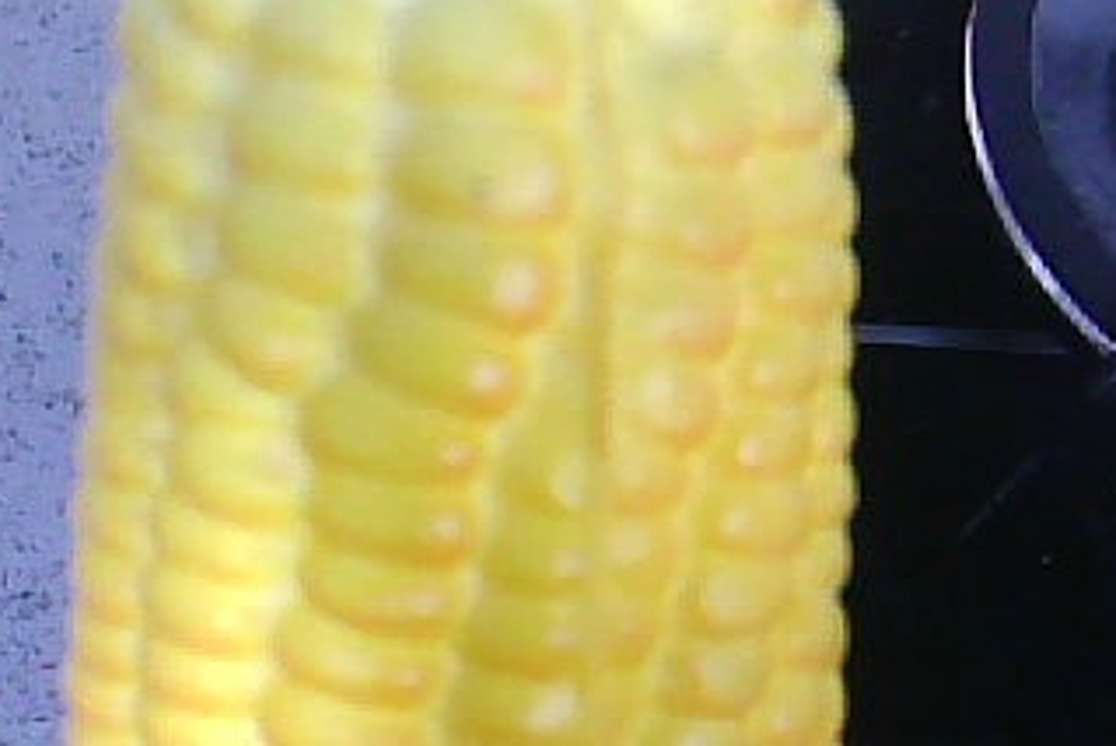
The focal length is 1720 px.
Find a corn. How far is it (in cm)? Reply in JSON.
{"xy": [467, 443], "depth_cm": 8.3}
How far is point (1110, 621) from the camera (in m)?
0.331
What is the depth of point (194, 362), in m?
0.085
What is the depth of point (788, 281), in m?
0.089
